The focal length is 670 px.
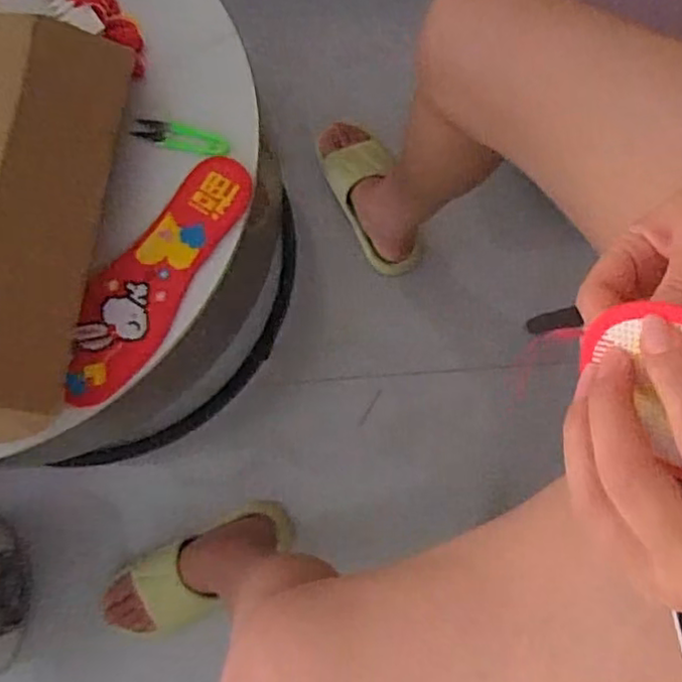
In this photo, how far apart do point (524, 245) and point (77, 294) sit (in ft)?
2.446

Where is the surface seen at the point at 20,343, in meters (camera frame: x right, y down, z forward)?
(-0.262, 0.000, 0.572)

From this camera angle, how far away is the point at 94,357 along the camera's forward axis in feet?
1.916

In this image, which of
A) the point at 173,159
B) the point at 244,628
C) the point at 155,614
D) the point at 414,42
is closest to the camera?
the point at 244,628

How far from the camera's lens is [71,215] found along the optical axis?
1.968ft

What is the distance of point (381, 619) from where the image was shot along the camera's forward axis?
0.435 metres

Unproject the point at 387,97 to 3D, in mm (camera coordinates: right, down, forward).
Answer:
(92, -483, 1290)

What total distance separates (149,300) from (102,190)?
11.3 cm

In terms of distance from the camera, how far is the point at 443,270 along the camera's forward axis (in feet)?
3.684

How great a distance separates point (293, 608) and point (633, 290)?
32.8cm

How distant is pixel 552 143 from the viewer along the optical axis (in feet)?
1.635

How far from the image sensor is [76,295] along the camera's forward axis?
599 millimetres

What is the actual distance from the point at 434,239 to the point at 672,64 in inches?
25.39

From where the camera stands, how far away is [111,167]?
2.010ft

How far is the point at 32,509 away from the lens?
85.8 centimetres

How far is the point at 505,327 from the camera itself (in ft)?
3.777

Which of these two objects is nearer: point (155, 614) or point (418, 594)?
point (418, 594)

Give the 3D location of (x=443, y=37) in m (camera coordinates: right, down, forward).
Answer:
(0.084, -0.249, 0.529)

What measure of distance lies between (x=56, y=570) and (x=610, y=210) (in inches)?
30.18

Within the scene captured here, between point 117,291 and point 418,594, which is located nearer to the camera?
point 418,594

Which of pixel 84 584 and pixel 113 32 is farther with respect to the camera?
pixel 84 584

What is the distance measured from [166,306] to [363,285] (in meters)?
0.582

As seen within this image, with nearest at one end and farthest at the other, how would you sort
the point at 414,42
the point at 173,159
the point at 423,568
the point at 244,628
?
the point at 423,568 < the point at 244,628 < the point at 173,159 < the point at 414,42
